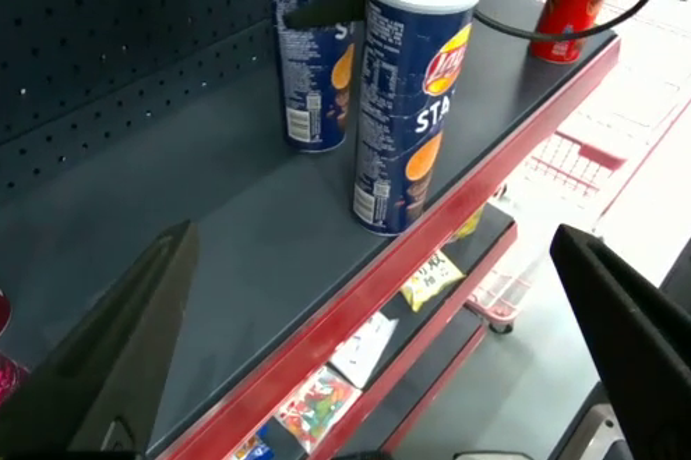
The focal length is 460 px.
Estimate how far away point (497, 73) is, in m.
0.57
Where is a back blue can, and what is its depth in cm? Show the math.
Location: (311, 77)
Endpoints: (279, 76), (352, 76)
Span in the image = 352 - 279 = 73 px
Physical span ≈ 6.9 cm
Depth = focal length × physical span / span in the image = 460 × 6.9 / 73 = 43.5 cm
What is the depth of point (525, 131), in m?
0.52
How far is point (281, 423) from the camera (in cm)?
69.9
